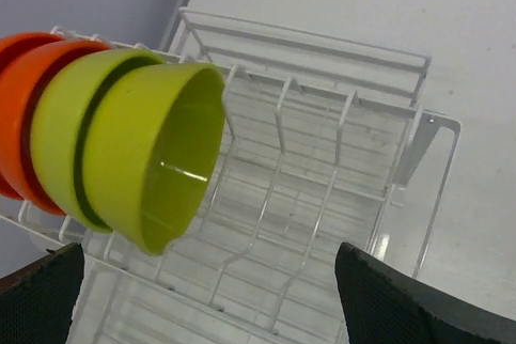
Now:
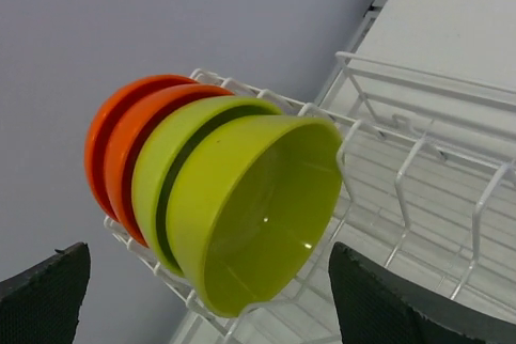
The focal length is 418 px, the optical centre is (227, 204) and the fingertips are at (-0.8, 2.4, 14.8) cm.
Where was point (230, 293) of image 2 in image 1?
[155, 235]
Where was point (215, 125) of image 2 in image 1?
[119, 76]
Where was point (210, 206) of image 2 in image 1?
[139, 156]
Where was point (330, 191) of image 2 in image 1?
[217, 128]
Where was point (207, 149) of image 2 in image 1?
[117, 100]
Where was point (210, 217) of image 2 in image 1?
[141, 167]
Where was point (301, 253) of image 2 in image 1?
[200, 188]
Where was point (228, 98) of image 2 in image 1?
[116, 52]
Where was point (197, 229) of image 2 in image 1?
[125, 181]
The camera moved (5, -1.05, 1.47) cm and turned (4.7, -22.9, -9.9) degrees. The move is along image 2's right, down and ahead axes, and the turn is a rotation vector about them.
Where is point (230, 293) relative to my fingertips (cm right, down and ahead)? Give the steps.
Match in image 1: (155, 235)
Lens distortion: small
Without the rotation = (155, 235) rotated by (-4.7, 22.9, 9.9) degrees = (316, 272)
Parallax in x = 316 − 230 = 86 px
Pixels from centre = 316 − 227 = 89 px
Depth = (focal length × move right − pixels from centre × move ahead) / parallax = (418 × 5 − 89 × 1.47) / 86 = (2090 − 130.83) / 86 = 1959.17 / 86 = 22.8 cm
Right of the camera = (x − centre x) × depth / focal length = (230 − 227) × 22.8 / 418 = 0.2 cm
Down from the camera = (y − centre y) × depth / focal length = (293 − 204) × 22.8 / 418 = 4.9 cm
From the fingertips = (right, down, depth) − fingertips = (0.2, 4.9, 22.8) − (-0.8, 2.4, 14.8) = (1.0, 2.5, 8.0) cm
Between the fingers? no
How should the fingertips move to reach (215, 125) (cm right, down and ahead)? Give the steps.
Match in image 1: (119, 76)
Lens distortion: small
Without the rotation = (119, 76) rotated by (-4.7, 22.9, 9.9) degrees = (309, 112)
Parallax in x = 309 − 215 = 94 px
Pixels from centre = 309 − 227 = 82 px
Depth = (focal length × move right − pixels from centre × move ahead) / parallax = (418 × 5 − 82 × 1.47) / 94 = (2090 − 120.54) / 94 = 1969.46 / 94 = 21.0 cm
Right of the camera = (x − centre x) × depth / focal length = (215 − 227) × 21.0 / 418 = -0.6 cm
Down from the camera = (y − centre y) × depth / focal length = (125 − 204) × 21.0 / 418 = -4.0 cm
From the fingertips = (right, down, depth) − fingertips = (-0.6, -4.0, 21.0) − (-0.8, 2.4, 14.8) = (0.2, -6.4, 6.2) cm
Between the fingers? no
